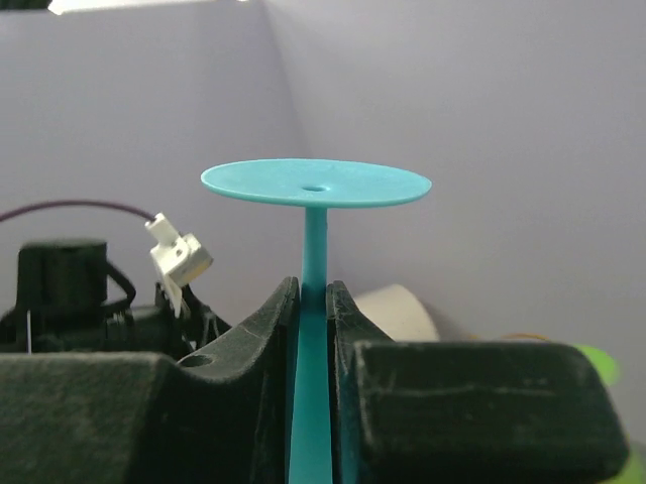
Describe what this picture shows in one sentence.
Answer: A dark gripper holds a turquoise object with a thin stem and a flat round disc on top, with blurry items and a pale wall behind it.
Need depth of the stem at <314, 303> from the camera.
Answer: 0.139 meters
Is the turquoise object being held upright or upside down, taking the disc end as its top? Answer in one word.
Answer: Upright
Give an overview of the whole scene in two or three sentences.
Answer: Two dark gripper fingers in the foreground pinch the stem of a turquoise object topped by a flat disc with a small hole in its middle. Behind it on the left are blurry black equipment and a white connector on a dark cable, while on the right there is a rounded off-white shape and some bright green. The background is a plain, pale grey wall.
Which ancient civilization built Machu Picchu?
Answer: The Inca
